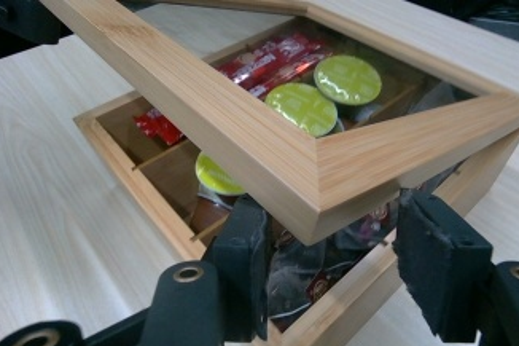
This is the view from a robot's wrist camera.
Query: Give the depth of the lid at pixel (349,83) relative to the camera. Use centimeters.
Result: 26.7 centimeters
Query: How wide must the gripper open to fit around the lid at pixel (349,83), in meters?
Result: 0.053 meters
